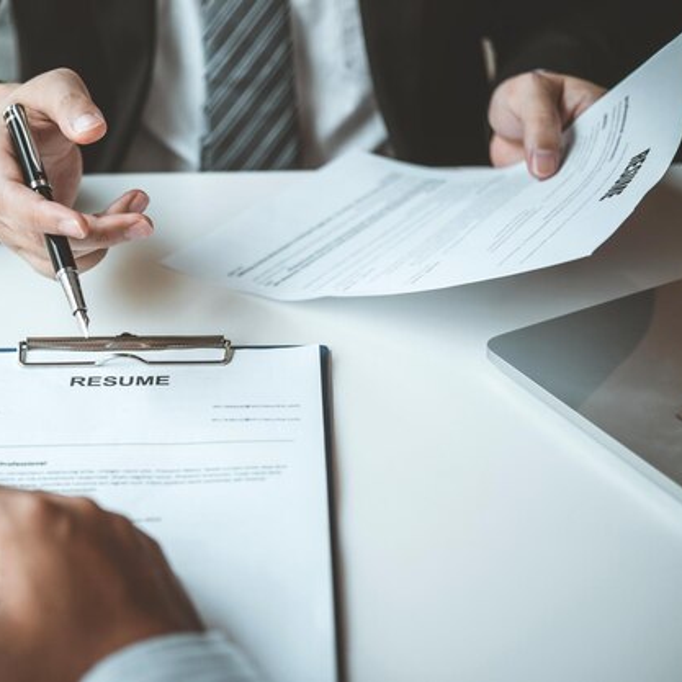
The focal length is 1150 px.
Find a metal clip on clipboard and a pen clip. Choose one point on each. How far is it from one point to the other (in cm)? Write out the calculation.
Metal clip on clipboard: pixel (125, 350), depth ≈ 61.0 cm
Pen clip: pixel (25, 148), depth ≈ 64.6 cm
Gap in the image plane ≈ 12.9 cm
Depth gap = 64.6 - 61.0 = 3.6 cm
Distance = √(gap in the image plane² + depth gap²) = √(12.9² + 3.6²) = 13.4 cm
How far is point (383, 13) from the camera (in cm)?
89.2
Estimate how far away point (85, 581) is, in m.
0.457
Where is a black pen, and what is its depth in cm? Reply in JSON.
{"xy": [48, 193], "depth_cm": 63.7}
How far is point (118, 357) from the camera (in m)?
0.609
